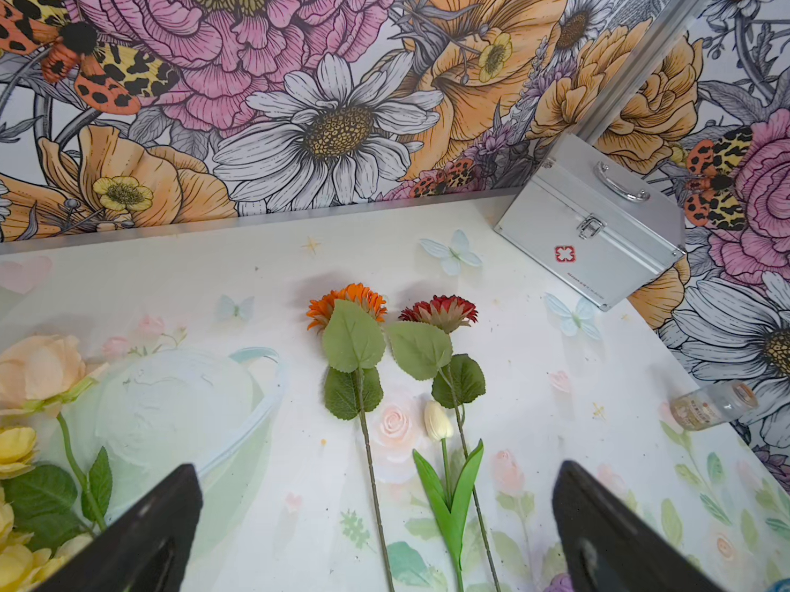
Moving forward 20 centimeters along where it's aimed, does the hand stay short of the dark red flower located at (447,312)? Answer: yes
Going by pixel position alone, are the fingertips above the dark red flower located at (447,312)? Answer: no
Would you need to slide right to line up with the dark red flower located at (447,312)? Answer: yes
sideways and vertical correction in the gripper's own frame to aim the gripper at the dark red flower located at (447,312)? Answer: 8.7 centimeters to the right, then 16.1 centimeters down
